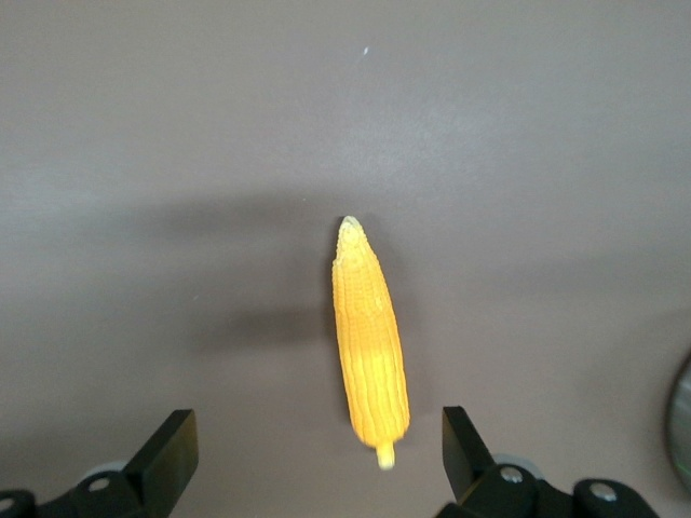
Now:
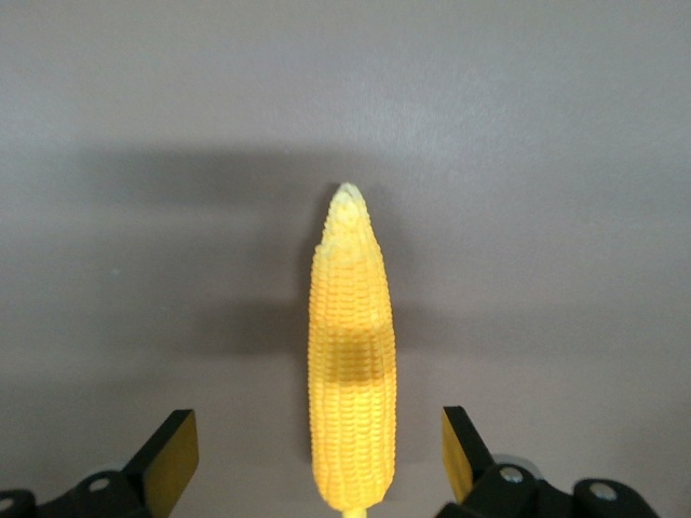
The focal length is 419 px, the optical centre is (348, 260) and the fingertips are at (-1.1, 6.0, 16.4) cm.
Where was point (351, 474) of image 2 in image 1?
[378, 416]
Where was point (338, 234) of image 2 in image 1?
[346, 250]
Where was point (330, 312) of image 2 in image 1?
[348, 302]
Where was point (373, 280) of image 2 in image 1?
[373, 277]
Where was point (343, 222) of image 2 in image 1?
[349, 242]
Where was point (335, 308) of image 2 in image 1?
[351, 299]
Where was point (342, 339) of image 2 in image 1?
[358, 320]
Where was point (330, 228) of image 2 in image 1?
[341, 247]
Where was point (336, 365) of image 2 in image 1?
[356, 339]
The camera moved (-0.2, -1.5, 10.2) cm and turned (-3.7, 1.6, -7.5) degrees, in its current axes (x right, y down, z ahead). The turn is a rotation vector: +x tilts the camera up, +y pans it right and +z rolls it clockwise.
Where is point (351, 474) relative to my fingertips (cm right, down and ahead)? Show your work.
Match in image 1: (378, 416)
Lens distortion: small
With the camera's turn undone = (378, 416) rotated by (3.7, -1.6, 7.5) degrees = (347, 388)
Parallax in y = 388 - 474 = -86 px
Pixels from centre = 388 - 260 = 128 px
Depth = (focal length * move down - pixels from centre * move ahead) / parallax = (419 * (-1.5) - 128 * 10.2) / (-86) = (-628.5 - 1305.6) / (-86) = -1934.1 / (-86) = 22.5 cm
Right of the camera = (x - centre x) * depth / focal length = (351 - 348) * 22.5 / 419 = 0.2 cm
Down from the camera = (y - centre y) * depth / focal length = (474 - 260) * 22.5 / 419 = 11.5 cm
From the fingertips = (right, down, depth) - fingertips = (0.2, 11.5, 22.5) - (-1.1, 6.0, 16.4) = (1.3, 5.5, 6.1) cm
Between the fingers? no
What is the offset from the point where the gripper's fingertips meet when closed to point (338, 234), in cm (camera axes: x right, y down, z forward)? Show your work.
Match in image 1: (346, 250)
Lens distortion: small
With the camera's turn undone = (346, 250) rotated by (3.7, -1.6, 7.5) degrees = (337, 222)
Parallax in y = 222 - 234 = -12 px
Pixels from centre = 222 - 260 = -38 px
Depth = (focal length * move down - pixels from centre * move ahead) / parallax = (419 * (-1.5) - (-38) * 10.2) / (-12) = (-628.5 - (-387.6)) / (-12) = -240.9 / (-12) = 20.1 cm
Right of the camera = (x - centre x) * depth / focal length = (338 - 348) * 20.1 / 419 = -0.5 cm
Down from the camera = (y - centre y) * depth / focal length = (234 - 260) * 20.1 / 419 = -1.2 cm
From the fingertips = (right, down, depth) - fingertips = (-0.5, -1.2, 20.1) - (-1.1, 6.0, 16.4) = (0.6, -7.2, 3.7) cm
Between the fingers? no
